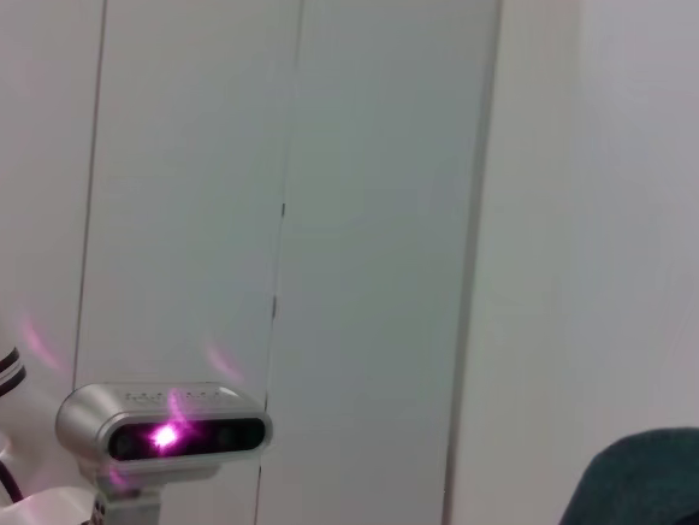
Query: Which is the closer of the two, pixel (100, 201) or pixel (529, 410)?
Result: pixel (529, 410)
